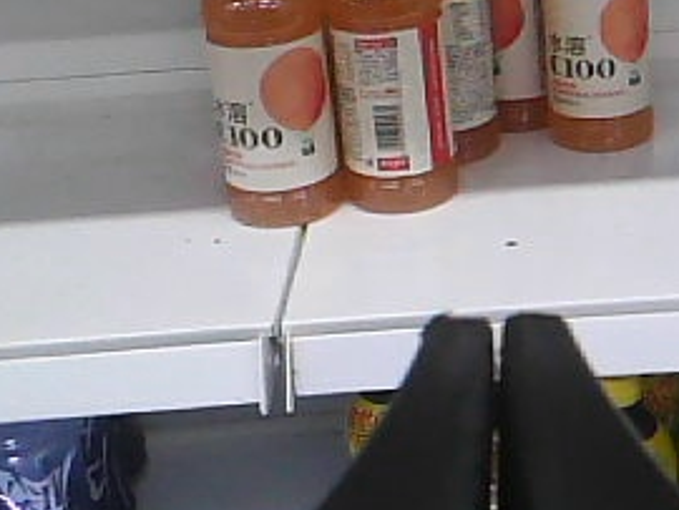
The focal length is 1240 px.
**Which of pixel <489, 385> or the orange juice bottles at <418, 13> is the shorter distance from the camera? Format: JSON**
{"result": "pixel <489, 385>"}

**Pixel <489, 385> to the orange juice bottles at <418, 13>, how far in centimetres? A rough figure will do. Format: JSON**
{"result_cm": 55}

**From the camera, how far is pixel <343, 506> in centimetres? A rough figure will do. Format: JSON**
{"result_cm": 9}

